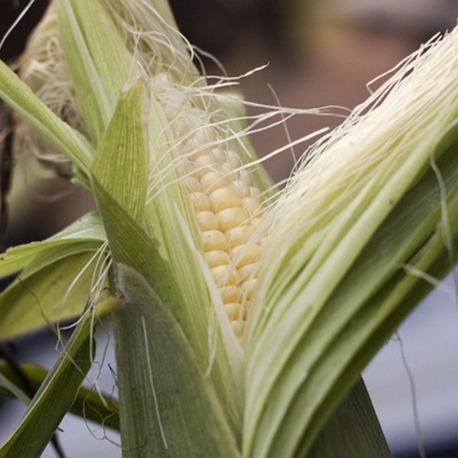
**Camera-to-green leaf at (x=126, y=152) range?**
29.3 cm, roughly.

